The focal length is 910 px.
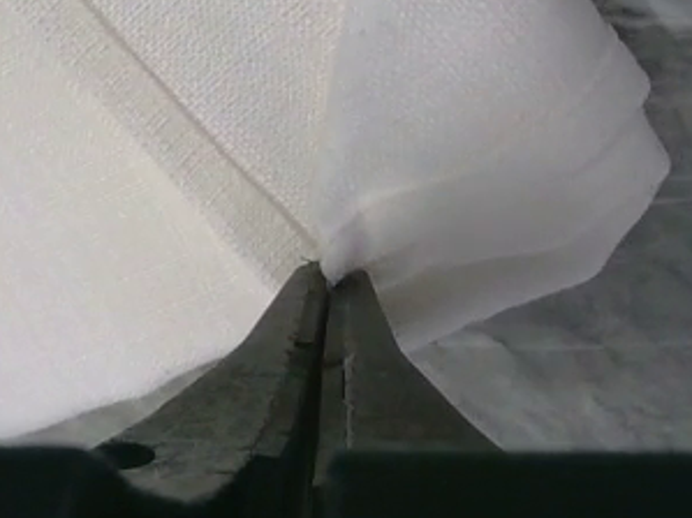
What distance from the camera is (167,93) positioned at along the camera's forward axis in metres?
0.149

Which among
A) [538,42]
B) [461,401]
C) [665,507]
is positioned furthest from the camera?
[461,401]

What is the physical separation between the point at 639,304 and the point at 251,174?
0.240ft

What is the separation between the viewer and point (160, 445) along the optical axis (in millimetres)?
79

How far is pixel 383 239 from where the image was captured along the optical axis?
0.477 ft

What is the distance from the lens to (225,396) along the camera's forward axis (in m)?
0.092

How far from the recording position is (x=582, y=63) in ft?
0.423

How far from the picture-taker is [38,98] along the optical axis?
155 millimetres

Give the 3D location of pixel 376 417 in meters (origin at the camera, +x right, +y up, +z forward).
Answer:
(0.003, -0.015, 0.087)

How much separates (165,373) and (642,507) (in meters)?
0.166

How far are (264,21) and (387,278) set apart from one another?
4.5 cm

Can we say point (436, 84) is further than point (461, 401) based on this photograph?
No

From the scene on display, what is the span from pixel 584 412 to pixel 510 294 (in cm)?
4.7

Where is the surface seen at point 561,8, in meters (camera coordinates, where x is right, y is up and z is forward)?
(0.030, 0.035, 0.125)

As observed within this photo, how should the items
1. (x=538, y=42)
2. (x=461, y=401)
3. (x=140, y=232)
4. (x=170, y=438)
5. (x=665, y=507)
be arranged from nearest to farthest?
(x=665, y=507) → (x=170, y=438) → (x=538, y=42) → (x=140, y=232) → (x=461, y=401)

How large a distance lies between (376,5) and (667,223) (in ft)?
0.207

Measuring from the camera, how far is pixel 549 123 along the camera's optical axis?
13.3 cm

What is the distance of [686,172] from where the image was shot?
144 millimetres

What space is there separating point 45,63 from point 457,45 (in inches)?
2.76

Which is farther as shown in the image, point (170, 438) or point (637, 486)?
point (170, 438)

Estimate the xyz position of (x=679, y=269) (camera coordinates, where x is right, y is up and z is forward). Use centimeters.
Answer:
(5.8, -0.2, 15.7)

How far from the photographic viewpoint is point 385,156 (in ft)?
0.458

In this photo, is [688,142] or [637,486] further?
[688,142]
